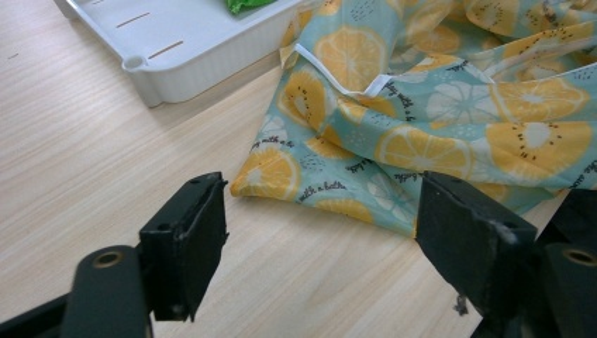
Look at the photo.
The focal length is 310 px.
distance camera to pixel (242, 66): 10.0 inches
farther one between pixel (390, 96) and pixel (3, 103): Pixel (3, 103)
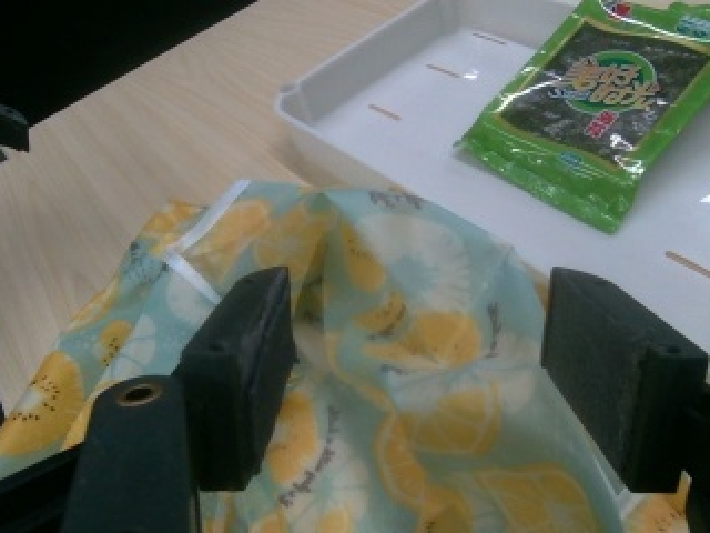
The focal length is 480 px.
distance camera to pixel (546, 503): 4.8 inches
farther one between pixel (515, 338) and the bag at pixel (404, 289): The bag at pixel (404, 289)
